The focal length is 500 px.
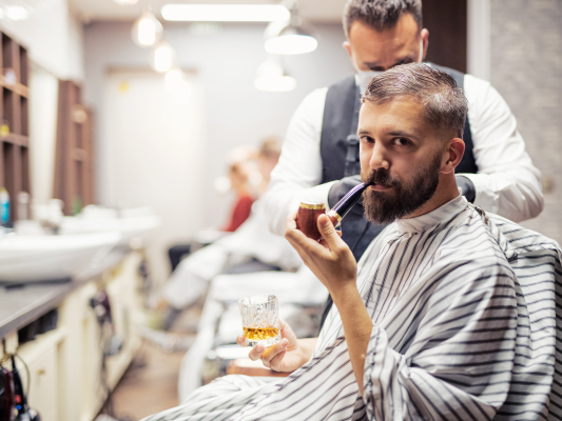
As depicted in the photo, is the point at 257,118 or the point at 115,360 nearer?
the point at 115,360

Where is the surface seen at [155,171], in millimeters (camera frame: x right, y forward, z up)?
(-1418, 5690, 447)

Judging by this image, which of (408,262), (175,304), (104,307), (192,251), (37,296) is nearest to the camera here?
(408,262)

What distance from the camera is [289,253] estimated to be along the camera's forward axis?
336 centimetres

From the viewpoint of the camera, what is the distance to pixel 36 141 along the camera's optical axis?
3.45 m

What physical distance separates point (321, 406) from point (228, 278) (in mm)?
1990

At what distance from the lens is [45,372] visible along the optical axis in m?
1.85

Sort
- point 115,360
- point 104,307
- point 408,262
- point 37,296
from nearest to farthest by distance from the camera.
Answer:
point 408,262 < point 37,296 < point 104,307 < point 115,360

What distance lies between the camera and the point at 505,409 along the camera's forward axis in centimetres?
82

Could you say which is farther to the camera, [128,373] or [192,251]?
[192,251]

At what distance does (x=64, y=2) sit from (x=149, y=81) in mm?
1233

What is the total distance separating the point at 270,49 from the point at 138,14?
2.83 m

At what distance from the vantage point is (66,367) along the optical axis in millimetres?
2104

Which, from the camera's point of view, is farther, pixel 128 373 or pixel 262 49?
pixel 262 49

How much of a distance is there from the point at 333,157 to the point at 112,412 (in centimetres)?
195

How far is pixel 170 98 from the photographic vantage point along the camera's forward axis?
5.67 meters

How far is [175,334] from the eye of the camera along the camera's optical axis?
4.22 m

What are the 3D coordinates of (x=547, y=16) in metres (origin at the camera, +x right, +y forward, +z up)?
(1.34, 2.48, 0.97)

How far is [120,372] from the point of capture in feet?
10.5

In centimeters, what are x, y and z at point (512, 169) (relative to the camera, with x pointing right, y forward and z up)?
(60, 129, 11)

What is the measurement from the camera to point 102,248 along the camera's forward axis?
2.03m

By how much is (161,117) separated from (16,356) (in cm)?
443

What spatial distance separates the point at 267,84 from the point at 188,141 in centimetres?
158
